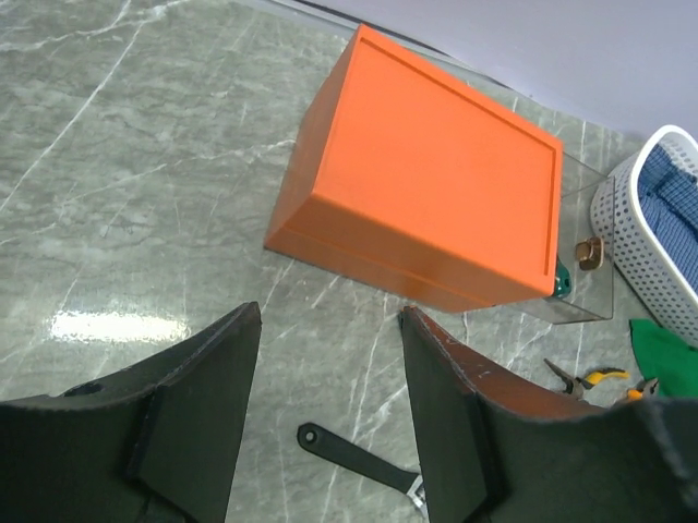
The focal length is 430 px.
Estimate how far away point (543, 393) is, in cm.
7.8
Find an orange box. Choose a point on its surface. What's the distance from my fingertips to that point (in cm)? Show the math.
Where the fingertips would meet: at (330, 315), depth ≈ 14.9 cm
Orange box: at (420, 193), depth ≈ 33.6 cm
Forward = object depth - fingertip depth = 33.6 - 14.9 = 18.7 cm
Right of the fingertips ≈ 6.3 cm
Down from the fingertips ≈ -7.3 cm
Straight-line distance = sqrt(forward^2 + right^2 + down^2) = sqrt(18.7^2 + 6.3^2 + (-7.3)^2) = 21.0 cm
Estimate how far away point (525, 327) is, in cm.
54.5
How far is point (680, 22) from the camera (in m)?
0.530
